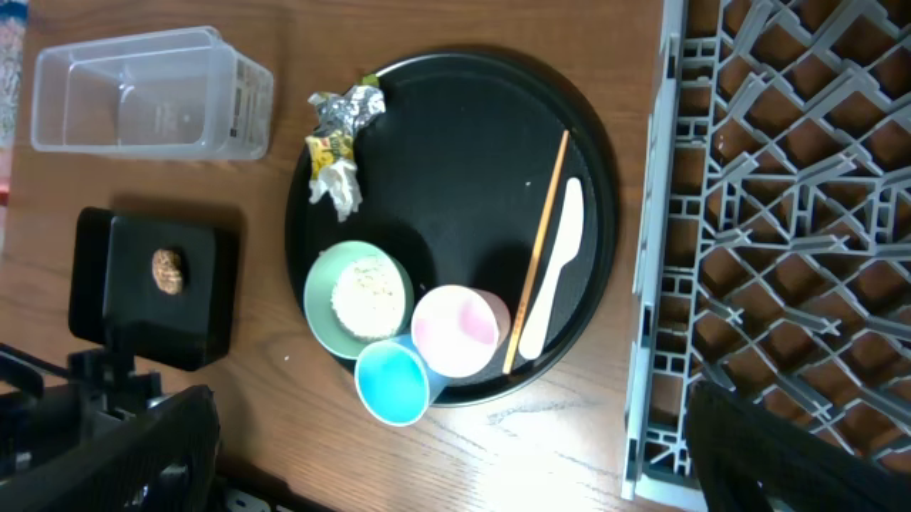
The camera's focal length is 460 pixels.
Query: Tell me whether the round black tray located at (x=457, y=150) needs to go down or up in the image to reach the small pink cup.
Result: Down.
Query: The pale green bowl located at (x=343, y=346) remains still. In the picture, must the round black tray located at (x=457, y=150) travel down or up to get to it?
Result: Down.
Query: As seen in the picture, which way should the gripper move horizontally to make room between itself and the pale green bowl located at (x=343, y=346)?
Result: Right.
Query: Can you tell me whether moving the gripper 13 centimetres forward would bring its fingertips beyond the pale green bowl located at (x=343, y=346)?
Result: No.
